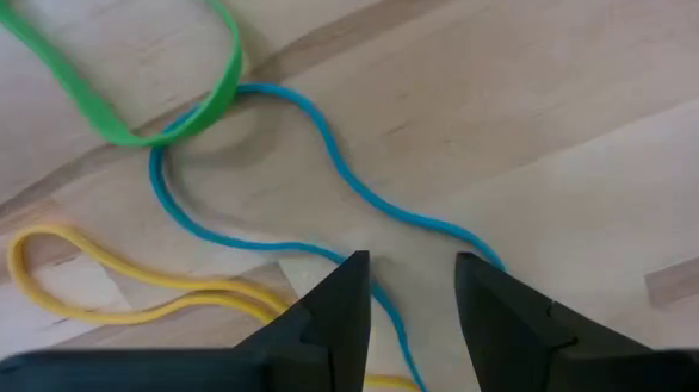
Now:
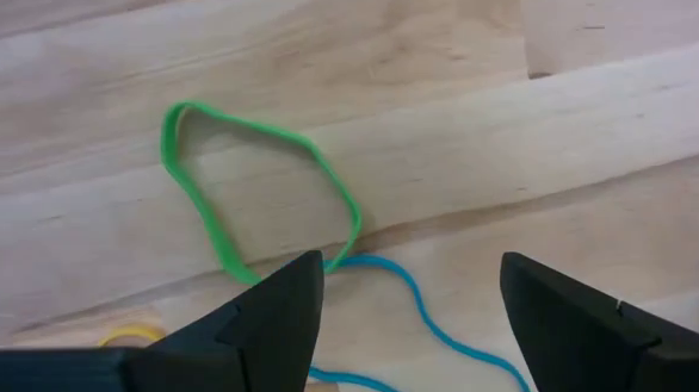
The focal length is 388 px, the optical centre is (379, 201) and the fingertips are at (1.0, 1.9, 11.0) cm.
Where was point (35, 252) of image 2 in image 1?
out of view
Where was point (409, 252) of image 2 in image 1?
[318, 77]
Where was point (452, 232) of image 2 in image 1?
[370, 39]
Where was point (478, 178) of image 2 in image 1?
out of view
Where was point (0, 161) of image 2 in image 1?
out of view
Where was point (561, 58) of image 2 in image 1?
out of view
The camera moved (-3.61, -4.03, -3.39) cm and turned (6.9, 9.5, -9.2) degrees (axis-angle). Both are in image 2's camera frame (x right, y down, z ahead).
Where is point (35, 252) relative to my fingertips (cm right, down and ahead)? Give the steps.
Match in image 1: out of view, so can't triangulate
Depth ~ 12.2 cm
Right of the camera ~ -11.0 cm
Down from the camera ~ 1.6 cm
Offset = (right, down, depth) - fingertips = (-11.0, 1.6, 12.2) - (1.0, 1.9, 11.0) = (-12.0, -0.3, 1.2) cm
Would closing now pinch that exact spot? no
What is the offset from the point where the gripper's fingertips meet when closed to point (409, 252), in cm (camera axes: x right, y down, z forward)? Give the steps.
Match in image 1: (318, 77)
Lens distortion: small
Corrected for the turn = (318, 77) rotated by (-6.9, -9.5, 9.2) degrees = (270, 110)
Parallax in y = 110 - 252 = -142 px
Pixels from centre = 110 - 201 = -91 px
Depth = (focal length * move down - pixels from centre * move ahead) / parallax = (388 * (-4.03) - (-91) * (-3.39)) / (-142) = (-1563.64 - 308.49) / (-142) = -1872.13 / (-142) = 13.2 cm
Right of the camera = (x - centre x) * depth / focal length = (409 - 379) * 13.2 / 388 = 1.0 cm
Down from the camera = (y - centre y) * depth / focal length = (252 - 201) * 13.2 / 388 = 1.7 cm
Offset = (right, down, depth) - fingertips = (1.0, 1.7, 13.2) - (1.0, 1.9, 11.0) = (0.0, -0.2, 2.2) cm
Would closing now pinch that exact spot? no
